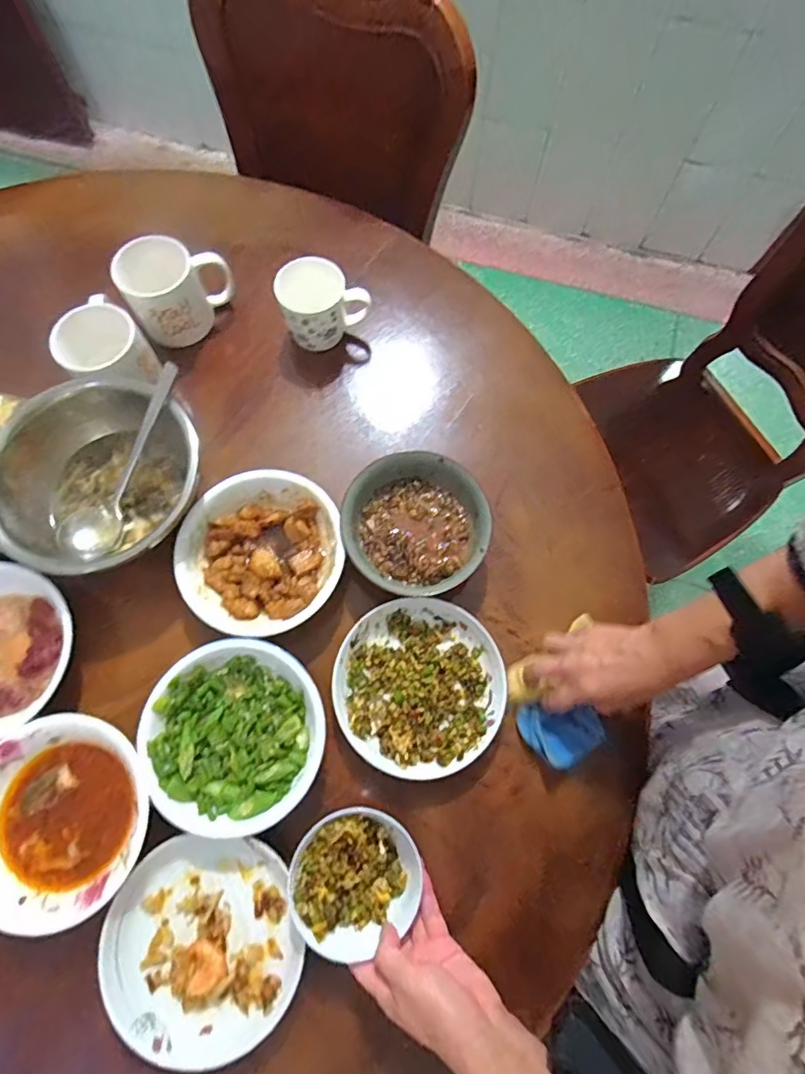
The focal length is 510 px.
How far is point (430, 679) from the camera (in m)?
0.524
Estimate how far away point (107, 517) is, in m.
0.543
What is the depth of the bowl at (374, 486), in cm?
58.6
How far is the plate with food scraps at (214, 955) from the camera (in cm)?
47.3
